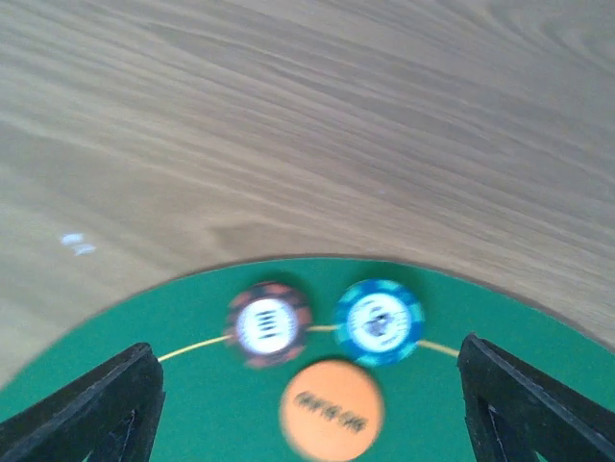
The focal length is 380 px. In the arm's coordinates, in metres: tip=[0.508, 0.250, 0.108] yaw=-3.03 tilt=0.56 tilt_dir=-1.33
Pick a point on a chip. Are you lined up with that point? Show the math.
Chip: pixel (379, 313)
Going straight down, the gripper lands at: (326, 315)
Offset right in the image ≈ 0.025 m
Offset up in the image ≈ 0.002 m
Image right, in the arm's axes = (cos(yaw), sin(yaw)) = (cos(-3.03), sin(-3.03)) = (-0.994, -0.111)
Image up, in the arm's axes = (-sin(yaw), cos(yaw)) = (0.111, -0.994)
Move = offset right × image right + offset up × image up = 0.025 × (-0.994, -0.111) + 0.002 × (0.111, -0.994) = (-0.025, -0.005) m
Target = tip + move = (0.508, 0.250) + (-0.025, -0.005) = (0.483, 0.245) m
Length of the move = √((-0.025)² + (-0.005)²) = 0.025 m
Lined up (within 0.02 m)? 0.025 ≥ 0.02, so no
